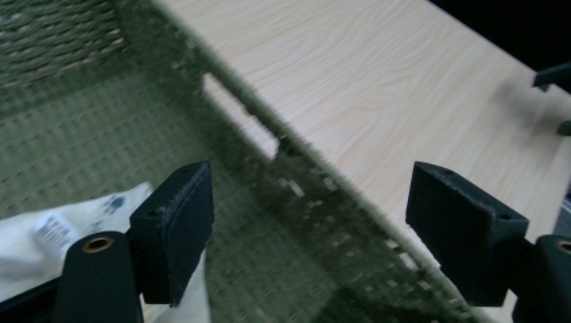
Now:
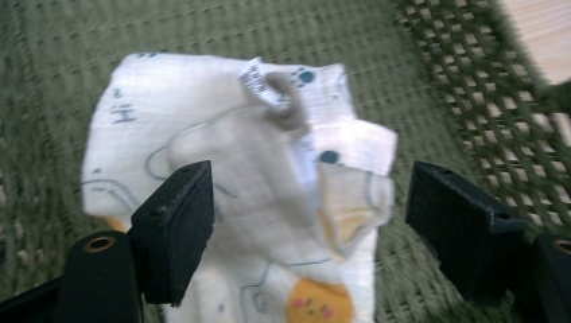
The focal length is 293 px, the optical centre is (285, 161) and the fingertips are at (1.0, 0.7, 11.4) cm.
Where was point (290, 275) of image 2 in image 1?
out of view
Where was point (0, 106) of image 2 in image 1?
out of view
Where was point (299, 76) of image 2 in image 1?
[111, 204]
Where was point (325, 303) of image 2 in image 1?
out of view
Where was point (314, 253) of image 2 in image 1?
out of view
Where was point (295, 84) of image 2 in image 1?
[108, 212]
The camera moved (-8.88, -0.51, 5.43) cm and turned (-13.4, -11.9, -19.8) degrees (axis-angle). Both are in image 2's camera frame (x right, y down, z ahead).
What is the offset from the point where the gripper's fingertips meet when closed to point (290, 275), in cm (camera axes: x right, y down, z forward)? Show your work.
Match in image 1: out of view, so can't triangulate
Depth by eye ≈ 15.5 cm
Right of the camera = (x - centre x) · depth / focal length = (290 - 285) · 15.5 / 293 = 0.3 cm
Down from the camera = (y - centre y) · depth / focal length = (275 - 161) · 15.5 / 293 = 6.0 cm
From the fingertips = (right, down, depth) - fingertips = (0.3, 6.0, 15.5) - (1.0, 0.7, 11.4) = (-0.7, 5.3, 4.1) cm
Between the fingers? no
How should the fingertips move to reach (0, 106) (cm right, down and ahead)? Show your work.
Match in image 1: out of view, so can't triangulate
Depth by eye ≈ 16.0 cm
Right of the camera = (x - centre x) · depth / focal length = (0 - 285) · 16.0 / 293 = -15.6 cm
Down from the camera = (y - centre y) · depth / focal length = (106 - 161) · 16.0 / 293 = -3.0 cm
From the fingertips = (right, down, depth) - fingertips = (-15.6, -3.0, 16.0) - (1.0, 0.7, 11.4) = (-16.6, -3.7, 4.6) cm
Between the fingers? no
